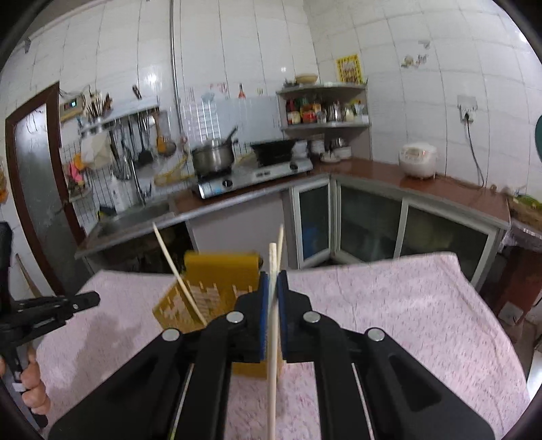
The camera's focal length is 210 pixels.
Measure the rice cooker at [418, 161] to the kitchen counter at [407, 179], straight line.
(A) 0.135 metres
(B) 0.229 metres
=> (A)
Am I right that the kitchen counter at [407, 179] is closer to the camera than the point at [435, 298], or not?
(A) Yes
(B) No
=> (B)
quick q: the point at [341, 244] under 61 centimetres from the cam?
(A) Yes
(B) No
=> (B)
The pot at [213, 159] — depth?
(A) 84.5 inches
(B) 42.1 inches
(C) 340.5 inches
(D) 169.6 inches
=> (B)
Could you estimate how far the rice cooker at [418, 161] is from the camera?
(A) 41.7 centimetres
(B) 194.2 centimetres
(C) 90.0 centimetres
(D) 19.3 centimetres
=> (C)
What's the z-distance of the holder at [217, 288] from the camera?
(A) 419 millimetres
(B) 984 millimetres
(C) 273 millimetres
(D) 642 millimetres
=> (C)
